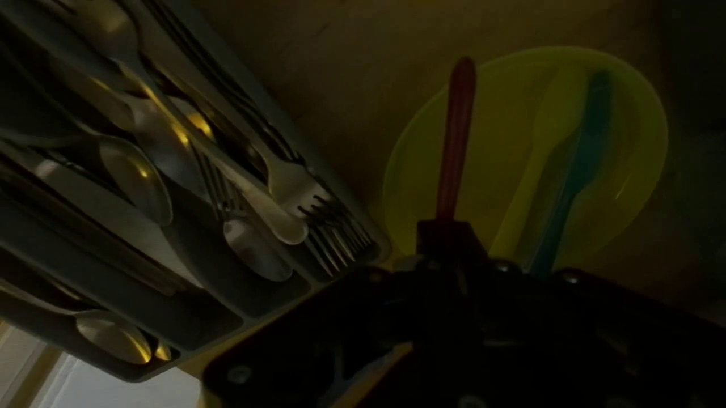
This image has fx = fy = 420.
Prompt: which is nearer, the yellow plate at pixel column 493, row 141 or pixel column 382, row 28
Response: pixel column 382, row 28

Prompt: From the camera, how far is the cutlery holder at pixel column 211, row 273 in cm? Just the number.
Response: 28.8

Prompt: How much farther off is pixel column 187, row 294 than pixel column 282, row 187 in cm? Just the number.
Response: 8.9

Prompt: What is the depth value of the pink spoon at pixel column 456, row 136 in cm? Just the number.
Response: 15.5

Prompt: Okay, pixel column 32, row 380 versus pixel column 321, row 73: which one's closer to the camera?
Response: pixel column 321, row 73

